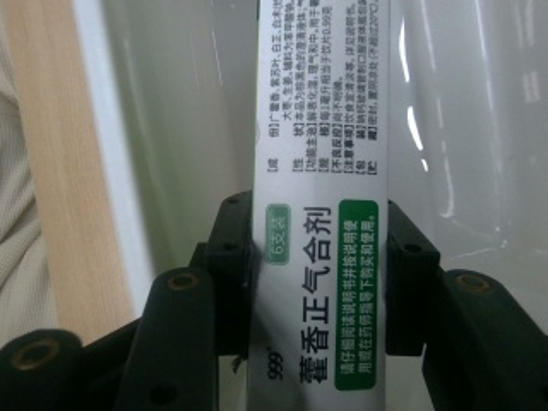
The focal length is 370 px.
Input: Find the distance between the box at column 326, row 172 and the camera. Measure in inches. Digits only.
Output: 3.2
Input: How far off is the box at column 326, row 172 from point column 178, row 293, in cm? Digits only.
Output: 3.9
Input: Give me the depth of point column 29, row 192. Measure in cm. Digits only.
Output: 28.1
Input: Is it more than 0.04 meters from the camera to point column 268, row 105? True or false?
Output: true
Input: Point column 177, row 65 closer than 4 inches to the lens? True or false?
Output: false
